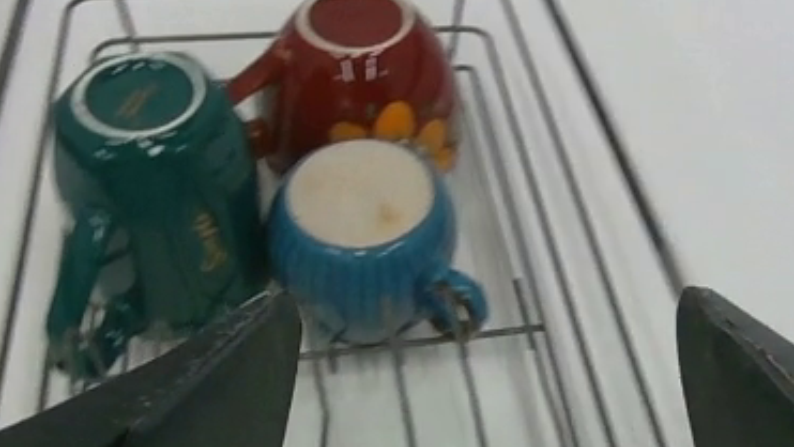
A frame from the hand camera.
If a vertical line swept across the image from right to left, which would it hit last: the dark-blue cup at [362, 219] or the teal mug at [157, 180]?
A. the dark-blue cup B. the teal mug
B.

If the image were wrongly displayed as its mirror image, which way would one look from the teal mug to find the dark-blue cup, right or left?
A. right B. left
B.

